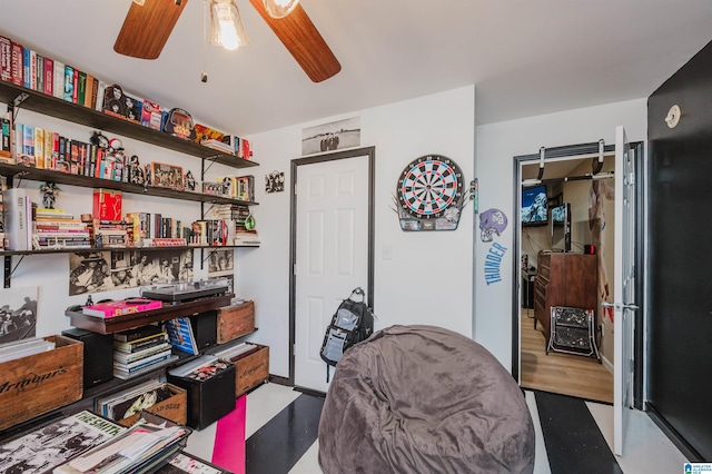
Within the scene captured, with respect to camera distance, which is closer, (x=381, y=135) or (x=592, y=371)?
(x=381, y=135)

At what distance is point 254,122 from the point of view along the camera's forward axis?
2826mm

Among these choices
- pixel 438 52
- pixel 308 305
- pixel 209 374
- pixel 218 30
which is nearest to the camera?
pixel 218 30

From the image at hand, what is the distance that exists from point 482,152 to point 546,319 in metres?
2.42

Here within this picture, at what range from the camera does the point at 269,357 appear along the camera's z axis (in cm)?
295

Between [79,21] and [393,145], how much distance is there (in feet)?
6.39

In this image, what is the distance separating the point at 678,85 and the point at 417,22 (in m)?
1.83

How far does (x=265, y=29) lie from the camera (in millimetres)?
1577

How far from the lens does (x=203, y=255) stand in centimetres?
282

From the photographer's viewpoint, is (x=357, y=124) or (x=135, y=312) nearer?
(x=135, y=312)

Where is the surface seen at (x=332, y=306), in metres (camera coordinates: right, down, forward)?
(-0.21, 0.61, 2.67)

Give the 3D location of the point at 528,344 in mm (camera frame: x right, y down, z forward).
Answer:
(2248, 1395, 3955)

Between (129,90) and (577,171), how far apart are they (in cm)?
507

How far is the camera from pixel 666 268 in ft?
6.93

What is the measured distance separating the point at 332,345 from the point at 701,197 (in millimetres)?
2538

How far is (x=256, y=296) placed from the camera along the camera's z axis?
306 centimetres

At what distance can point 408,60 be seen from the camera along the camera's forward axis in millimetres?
1868

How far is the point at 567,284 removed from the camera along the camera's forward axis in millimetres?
3689

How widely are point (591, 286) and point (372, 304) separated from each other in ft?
9.39

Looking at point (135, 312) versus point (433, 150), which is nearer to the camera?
point (135, 312)

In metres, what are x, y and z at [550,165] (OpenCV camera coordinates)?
(2.69, -1.00, 4.22)

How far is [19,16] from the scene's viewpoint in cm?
148

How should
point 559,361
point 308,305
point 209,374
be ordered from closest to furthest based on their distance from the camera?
point 209,374
point 308,305
point 559,361
